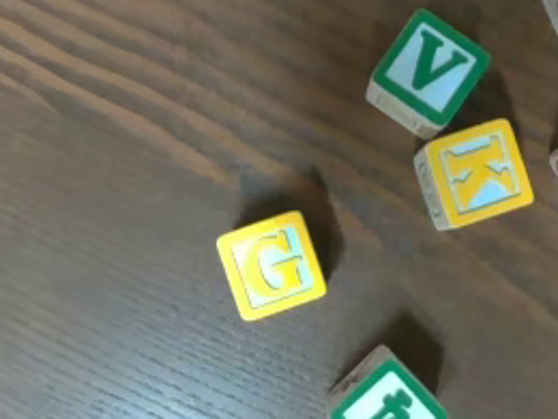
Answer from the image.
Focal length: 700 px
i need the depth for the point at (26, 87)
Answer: ~271mm.
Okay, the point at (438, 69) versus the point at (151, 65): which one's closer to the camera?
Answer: The point at (438, 69).
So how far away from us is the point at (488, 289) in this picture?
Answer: ~258mm.
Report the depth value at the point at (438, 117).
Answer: ~232mm.
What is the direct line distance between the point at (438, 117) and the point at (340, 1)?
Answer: ~66mm.
